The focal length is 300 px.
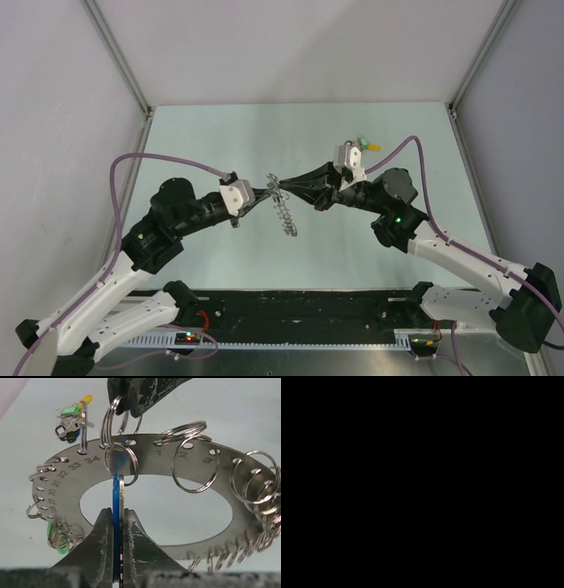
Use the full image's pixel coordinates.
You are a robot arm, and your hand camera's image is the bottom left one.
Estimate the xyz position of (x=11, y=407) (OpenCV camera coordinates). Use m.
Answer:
(-0.331, -0.195, 0.751)

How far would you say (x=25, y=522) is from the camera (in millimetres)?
556

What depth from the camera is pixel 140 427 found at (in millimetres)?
598

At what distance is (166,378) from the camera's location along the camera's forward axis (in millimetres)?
117

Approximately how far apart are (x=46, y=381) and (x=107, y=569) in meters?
0.786

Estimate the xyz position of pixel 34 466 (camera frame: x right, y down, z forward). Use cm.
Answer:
(-22.4, -3.5, 62.3)

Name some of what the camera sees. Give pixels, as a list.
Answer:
- keyring [253,520]
- green-headed key [51,535]
- blue-headed key [115,493]
- small split ring [110,425]

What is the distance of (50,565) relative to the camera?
499 millimetres

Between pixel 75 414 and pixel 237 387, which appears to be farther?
pixel 75 414

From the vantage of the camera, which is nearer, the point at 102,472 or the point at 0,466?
the point at 102,472

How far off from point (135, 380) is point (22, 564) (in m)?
0.491

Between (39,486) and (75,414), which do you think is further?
(75,414)

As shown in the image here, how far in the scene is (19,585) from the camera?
0.032 m

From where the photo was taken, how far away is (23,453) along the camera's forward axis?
25.68 inches

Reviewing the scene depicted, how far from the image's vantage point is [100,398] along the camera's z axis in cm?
67.4

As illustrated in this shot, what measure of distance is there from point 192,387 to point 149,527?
0.308 m

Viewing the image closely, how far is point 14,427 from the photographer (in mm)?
706

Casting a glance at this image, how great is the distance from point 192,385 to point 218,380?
50 millimetres
